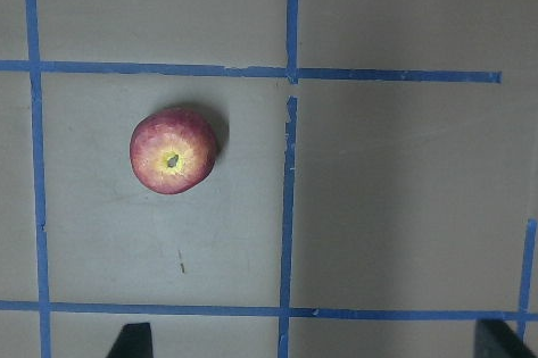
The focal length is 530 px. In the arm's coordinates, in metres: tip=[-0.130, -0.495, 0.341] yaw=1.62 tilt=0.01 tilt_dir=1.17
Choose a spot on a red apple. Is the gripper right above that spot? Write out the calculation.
Red apple: at (173, 147)
Spot straight below the gripper: (280, 159)
Gap right in the image ≈ -0.090 m
Gap up in the image ≈ 0.022 m
Image right, in the arm's axes = (cos(yaw), sin(yaw)) = (cos(1.62), sin(1.62)) = (-0.049, 0.999)
Image up, in the arm's axes = (-sin(yaw), cos(yaw)) = (-0.999, -0.049)
Move = gap right * image right + gap up * image up = -0.090 * (-0.049, 0.999) + 0.022 * (-0.999, -0.049) = (-0.018, -0.091) m
Goal = tip + move = (-0.130, -0.495) + (-0.018, -0.091) = (-0.148, -0.586) m
Distance to move = sqrt((-0.018)^2 + (-0.091)^2) = 0.093 m
Lined up (within 0.02 m)? 0.093 >= 0.02, so no
